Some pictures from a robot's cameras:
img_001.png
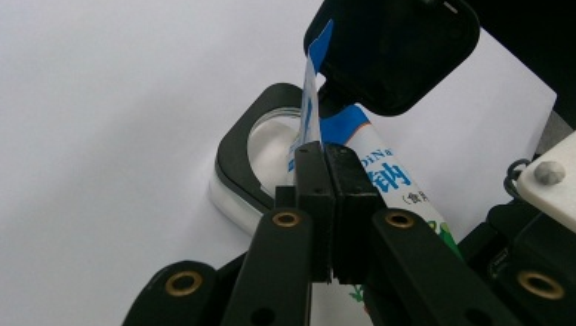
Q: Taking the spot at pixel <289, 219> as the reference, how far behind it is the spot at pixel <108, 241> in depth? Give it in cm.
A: 13.4
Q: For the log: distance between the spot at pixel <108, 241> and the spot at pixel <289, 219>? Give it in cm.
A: 18.3
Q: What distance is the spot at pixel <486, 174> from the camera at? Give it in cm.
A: 32.8
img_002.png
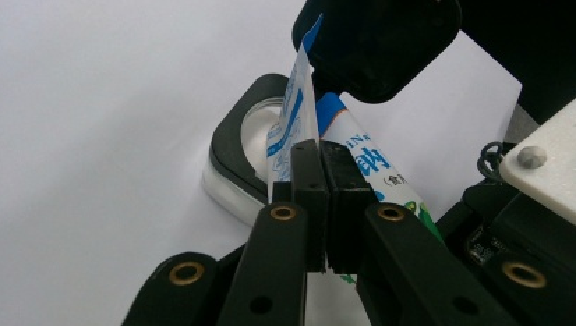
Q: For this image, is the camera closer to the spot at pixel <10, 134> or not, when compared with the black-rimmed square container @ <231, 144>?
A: No.
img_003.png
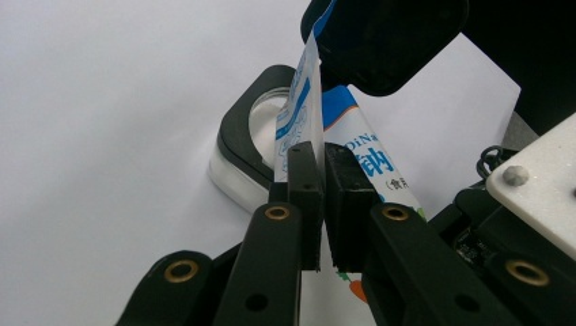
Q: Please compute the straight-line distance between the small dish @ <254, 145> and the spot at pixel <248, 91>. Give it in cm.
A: 3.5
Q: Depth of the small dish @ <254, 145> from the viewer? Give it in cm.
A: 16.3
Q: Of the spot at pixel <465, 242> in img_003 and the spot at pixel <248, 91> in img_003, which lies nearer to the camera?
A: spot at pixel <465, 242> in img_003
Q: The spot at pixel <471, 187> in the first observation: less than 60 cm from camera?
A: Yes.
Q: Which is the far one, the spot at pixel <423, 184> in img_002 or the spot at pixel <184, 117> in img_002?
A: spot at pixel <423, 184> in img_002
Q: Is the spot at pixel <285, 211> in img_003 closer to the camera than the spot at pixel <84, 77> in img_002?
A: Yes.
